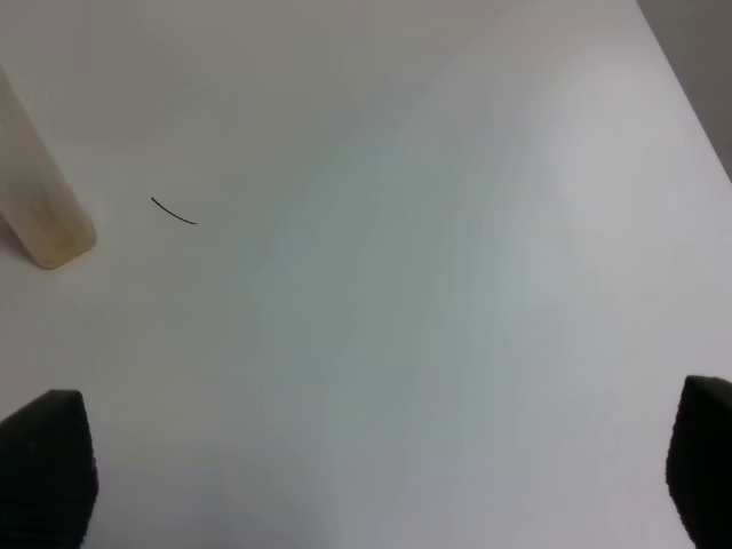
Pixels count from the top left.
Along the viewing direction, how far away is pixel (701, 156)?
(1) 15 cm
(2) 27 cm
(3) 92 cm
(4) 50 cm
4

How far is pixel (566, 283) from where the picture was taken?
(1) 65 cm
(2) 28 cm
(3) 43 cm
3

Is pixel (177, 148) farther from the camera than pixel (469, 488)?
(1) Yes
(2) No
1

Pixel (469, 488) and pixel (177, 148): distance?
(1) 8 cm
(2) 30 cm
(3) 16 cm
2

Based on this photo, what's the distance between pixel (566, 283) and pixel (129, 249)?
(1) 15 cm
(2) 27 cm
2

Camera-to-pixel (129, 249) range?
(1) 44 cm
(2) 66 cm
1

